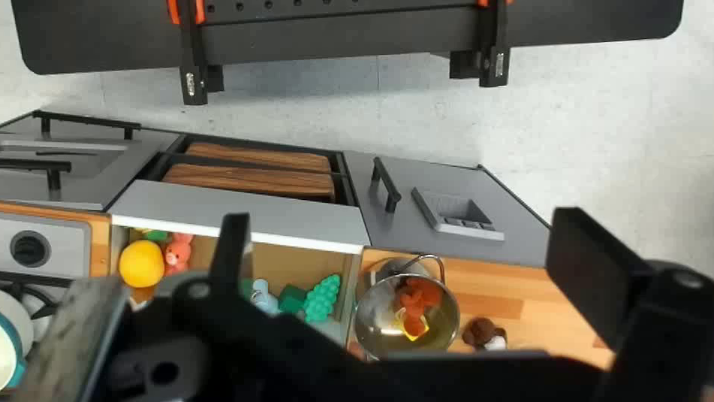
depth from camera for the point at [470, 106]
A) 120.7 centimetres B) 257.9 centimetres
Answer:
A
Looking at this photo, what's the depth of the point at [20, 189]?
A) 68.2 centimetres B) 10.0 centimetres C) 19.0 centimetres D) 36.0 centimetres
Answer:
A
Is the point at [399, 4] more remote from the camera than the point at [280, 160]?
A) No B) Yes
Answer:
A
Could you estimate how far the point at [33, 255] is from the camera?
A) 65.1 centimetres B) 129.4 centimetres C) 511.2 centimetres D) 257.2 centimetres
Answer:
A
